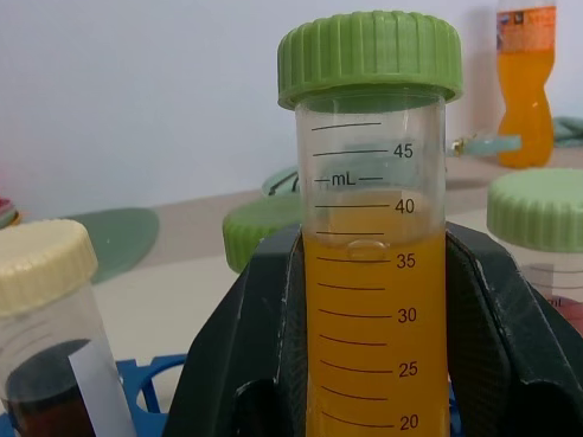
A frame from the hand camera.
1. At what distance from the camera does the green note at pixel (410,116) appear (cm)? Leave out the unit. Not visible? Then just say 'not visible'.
not visible
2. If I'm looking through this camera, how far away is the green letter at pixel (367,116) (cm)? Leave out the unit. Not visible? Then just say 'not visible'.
not visible
3. Of the point at (516,198) and the point at (350,278), which is a longer way from the camera?
point at (516,198)
